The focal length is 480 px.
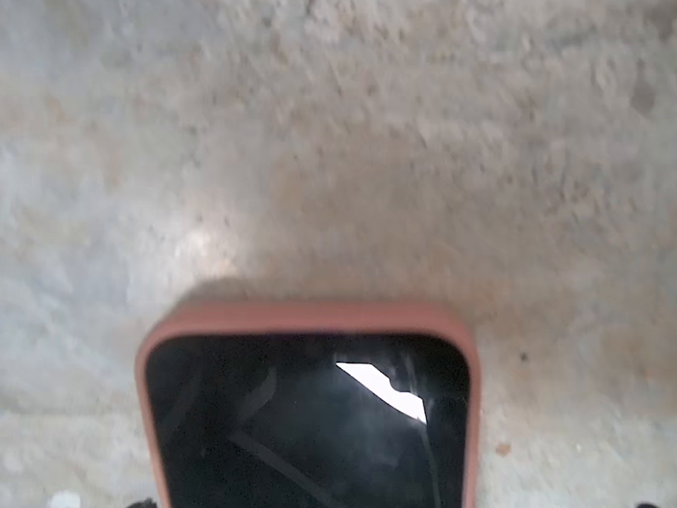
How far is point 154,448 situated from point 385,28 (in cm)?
9.9

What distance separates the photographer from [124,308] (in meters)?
0.115

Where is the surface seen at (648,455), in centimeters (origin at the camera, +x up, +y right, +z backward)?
(-4.8, 7.9, -11.3)

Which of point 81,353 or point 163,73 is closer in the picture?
point 163,73

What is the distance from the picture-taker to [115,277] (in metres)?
0.112

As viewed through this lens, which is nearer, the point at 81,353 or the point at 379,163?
the point at 379,163

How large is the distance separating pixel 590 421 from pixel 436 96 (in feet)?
0.270

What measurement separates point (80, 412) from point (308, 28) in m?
0.102

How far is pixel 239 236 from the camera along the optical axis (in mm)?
106

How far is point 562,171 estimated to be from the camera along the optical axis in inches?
3.70

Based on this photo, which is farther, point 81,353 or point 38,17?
point 81,353

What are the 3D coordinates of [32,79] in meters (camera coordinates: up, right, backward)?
(0.032, -0.059, -0.100)

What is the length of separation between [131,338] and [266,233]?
0.042 meters

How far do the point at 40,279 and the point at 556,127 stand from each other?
0.116m

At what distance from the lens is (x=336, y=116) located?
9.6cm

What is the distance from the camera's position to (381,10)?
0.089 m

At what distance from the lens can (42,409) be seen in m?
0.126

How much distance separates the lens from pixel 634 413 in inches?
4.32

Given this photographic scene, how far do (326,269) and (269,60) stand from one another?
0.041 m

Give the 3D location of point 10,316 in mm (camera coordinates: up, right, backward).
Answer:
(-13, -75, -118)

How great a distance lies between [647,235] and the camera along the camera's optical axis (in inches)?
3.77
